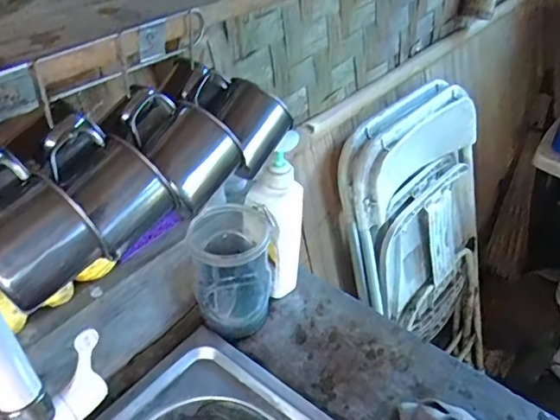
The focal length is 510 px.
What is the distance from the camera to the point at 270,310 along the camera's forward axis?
27.73 inches

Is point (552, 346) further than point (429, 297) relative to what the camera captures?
Yes

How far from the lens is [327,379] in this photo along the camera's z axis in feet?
2.042

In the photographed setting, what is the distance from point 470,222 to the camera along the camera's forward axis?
4.256ft

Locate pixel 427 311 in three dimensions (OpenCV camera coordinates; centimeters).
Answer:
(33.0, 22.8, 114.9)

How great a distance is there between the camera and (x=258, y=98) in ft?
1.415

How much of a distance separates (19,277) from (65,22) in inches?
7.71

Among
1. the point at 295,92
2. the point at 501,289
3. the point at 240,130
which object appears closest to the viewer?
the point at 240,130

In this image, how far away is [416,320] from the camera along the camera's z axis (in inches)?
44.43

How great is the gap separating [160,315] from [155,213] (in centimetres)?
32.8

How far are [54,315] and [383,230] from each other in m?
0.663

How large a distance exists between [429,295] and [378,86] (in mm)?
475

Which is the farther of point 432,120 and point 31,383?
point 432,120

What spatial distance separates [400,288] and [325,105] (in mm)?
416

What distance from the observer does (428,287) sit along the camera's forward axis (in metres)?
1.134

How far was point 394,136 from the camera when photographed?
3.181ft

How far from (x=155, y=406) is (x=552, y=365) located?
136.0 centimetres

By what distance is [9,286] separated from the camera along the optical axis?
11.62 inches

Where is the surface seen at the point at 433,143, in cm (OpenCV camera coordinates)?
(35.3, -15.2, 117.9)

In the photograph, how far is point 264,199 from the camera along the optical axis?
636mm

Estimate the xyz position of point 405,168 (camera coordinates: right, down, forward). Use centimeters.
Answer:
(31.1, -10.2, 126.8)

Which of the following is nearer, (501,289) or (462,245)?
(462,245)

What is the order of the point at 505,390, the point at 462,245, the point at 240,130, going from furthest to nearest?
1. the point at 462,245
2. the point at 505,390
3. the point at 240,130
